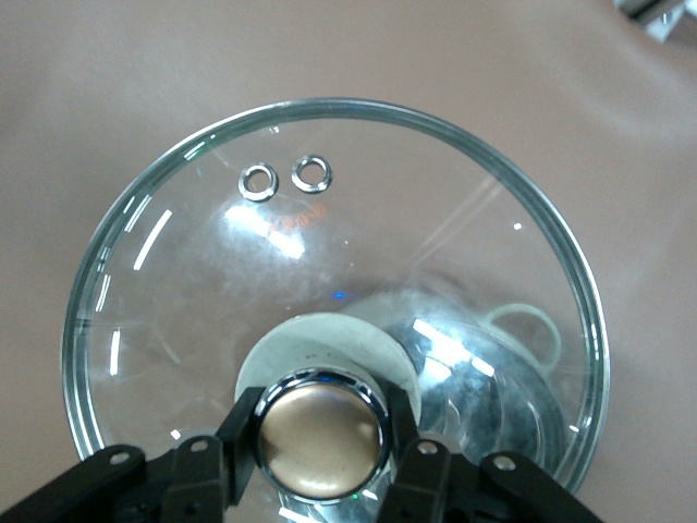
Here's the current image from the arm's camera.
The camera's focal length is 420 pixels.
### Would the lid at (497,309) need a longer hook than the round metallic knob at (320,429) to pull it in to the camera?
Yes.

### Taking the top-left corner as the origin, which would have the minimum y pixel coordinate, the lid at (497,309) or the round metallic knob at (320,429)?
The lid.

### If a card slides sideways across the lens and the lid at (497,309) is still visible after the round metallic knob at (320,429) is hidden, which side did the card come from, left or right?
Left.

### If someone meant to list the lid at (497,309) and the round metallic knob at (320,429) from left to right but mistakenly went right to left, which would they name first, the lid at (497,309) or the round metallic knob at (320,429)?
The lid.

